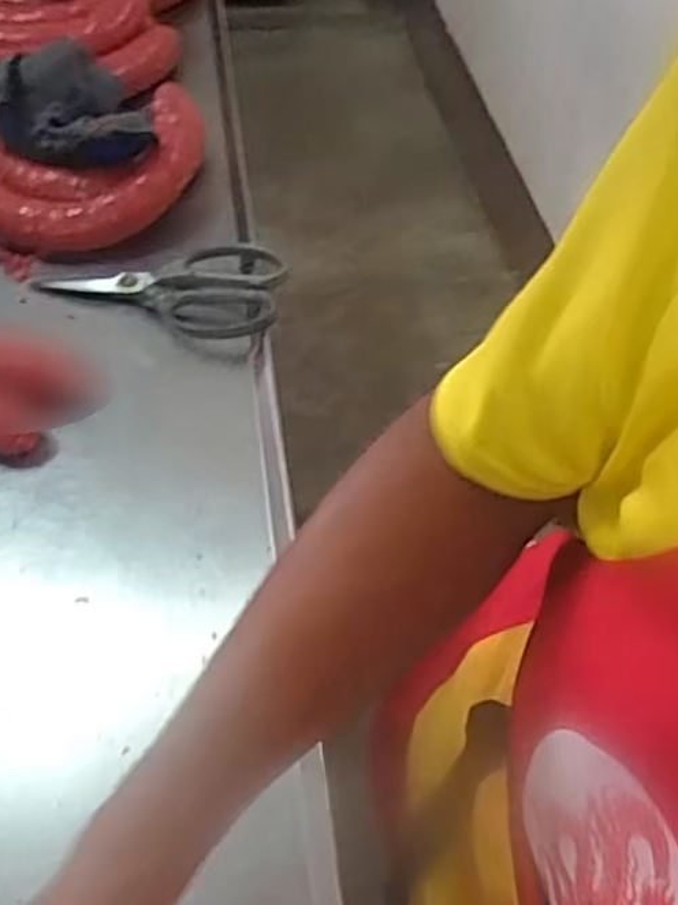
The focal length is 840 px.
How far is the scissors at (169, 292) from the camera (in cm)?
67.3
